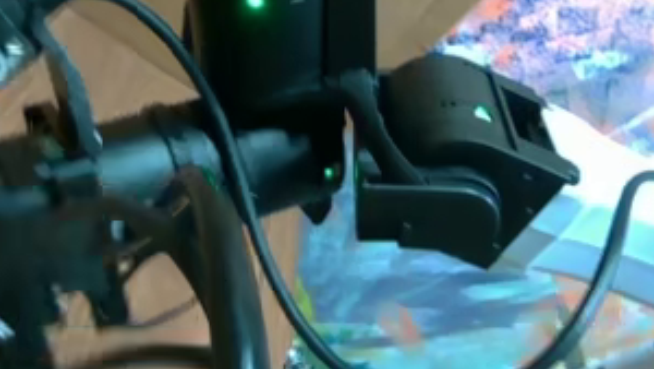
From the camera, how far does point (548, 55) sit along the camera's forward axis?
0.91 meters

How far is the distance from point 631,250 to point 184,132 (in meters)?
0.20

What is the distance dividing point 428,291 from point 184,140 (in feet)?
3.12

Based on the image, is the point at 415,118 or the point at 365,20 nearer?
the point at 365,20

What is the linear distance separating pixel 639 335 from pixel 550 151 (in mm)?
1051

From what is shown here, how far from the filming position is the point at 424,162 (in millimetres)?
277

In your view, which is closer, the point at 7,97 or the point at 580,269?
the point at 580,269

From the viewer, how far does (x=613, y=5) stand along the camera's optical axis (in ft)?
2.83

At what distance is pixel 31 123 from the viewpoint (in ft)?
0.95

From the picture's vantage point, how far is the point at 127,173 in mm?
259

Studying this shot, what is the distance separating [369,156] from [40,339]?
135 mm

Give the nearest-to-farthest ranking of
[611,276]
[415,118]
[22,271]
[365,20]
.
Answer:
[22,271], [365,20], [415,118], [611,276]

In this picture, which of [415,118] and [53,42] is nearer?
[53,42]

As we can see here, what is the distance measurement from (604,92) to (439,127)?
2.413ft

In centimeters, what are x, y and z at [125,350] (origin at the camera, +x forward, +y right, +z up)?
(60.4, -17.4, -14.2)

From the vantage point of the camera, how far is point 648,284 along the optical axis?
1.097 feet

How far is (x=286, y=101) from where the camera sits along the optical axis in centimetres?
27.5

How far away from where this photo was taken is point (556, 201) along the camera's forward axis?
0.29 m

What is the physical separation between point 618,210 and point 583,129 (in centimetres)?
4.4

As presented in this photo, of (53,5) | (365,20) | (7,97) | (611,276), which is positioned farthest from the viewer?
(7,97)

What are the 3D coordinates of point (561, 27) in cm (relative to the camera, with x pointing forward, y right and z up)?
(88.5, 28.6, 19.4)

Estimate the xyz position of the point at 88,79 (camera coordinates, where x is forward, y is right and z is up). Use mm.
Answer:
(800, -277, 121)

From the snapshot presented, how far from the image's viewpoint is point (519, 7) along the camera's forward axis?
0.87 m
